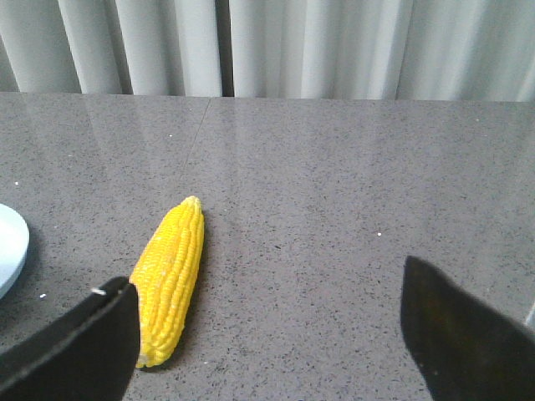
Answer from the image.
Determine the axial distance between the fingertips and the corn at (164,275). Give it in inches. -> 6.9 inches.
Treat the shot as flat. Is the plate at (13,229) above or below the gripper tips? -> Above.
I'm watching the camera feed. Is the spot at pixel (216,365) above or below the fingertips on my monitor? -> Below.
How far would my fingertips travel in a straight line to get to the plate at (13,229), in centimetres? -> 38.0 centimetres.
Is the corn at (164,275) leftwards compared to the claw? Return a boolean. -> True
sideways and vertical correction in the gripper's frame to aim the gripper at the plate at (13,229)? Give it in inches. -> Left: 9.8 inches, then down: 4.2 inches.
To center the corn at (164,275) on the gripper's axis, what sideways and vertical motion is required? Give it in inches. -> Left: 3.2 inches, then down: 4.0 inches.
